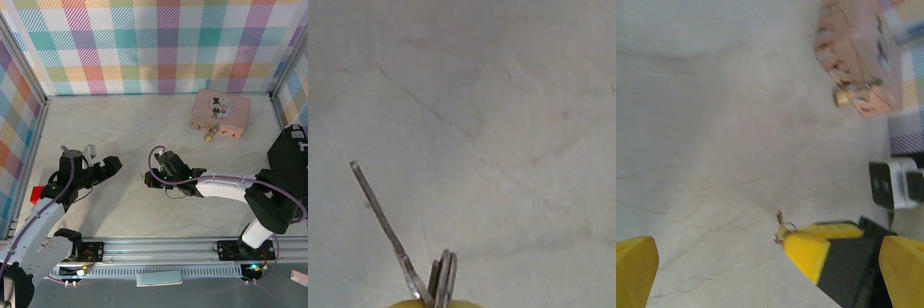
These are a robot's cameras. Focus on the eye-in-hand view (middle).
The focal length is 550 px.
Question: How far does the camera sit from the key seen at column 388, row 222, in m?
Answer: Approx. 0.223 m.

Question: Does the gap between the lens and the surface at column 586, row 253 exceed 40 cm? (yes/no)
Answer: No.

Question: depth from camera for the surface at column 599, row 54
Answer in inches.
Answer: Approx. 6.5 in.

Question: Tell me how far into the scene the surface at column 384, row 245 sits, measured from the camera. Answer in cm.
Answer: Approx. 22.5 cm.

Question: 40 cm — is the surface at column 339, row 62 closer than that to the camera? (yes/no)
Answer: Yes.

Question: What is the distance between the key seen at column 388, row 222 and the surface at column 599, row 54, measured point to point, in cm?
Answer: Approx. 10.8 cm.

